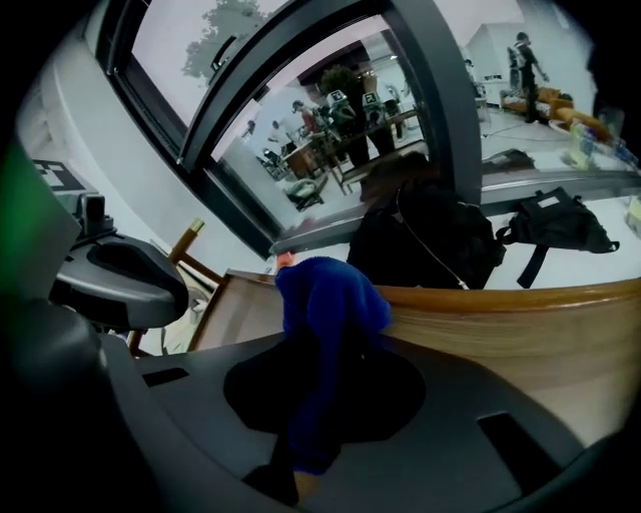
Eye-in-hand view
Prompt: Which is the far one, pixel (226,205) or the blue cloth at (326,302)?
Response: pixel (226,205)

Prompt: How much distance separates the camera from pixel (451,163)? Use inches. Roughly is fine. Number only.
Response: 10

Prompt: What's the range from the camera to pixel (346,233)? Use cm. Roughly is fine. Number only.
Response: 58

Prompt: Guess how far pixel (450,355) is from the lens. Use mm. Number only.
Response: 74

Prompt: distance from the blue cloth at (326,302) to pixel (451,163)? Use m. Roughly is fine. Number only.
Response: 0.41

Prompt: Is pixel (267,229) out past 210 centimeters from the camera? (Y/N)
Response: N.

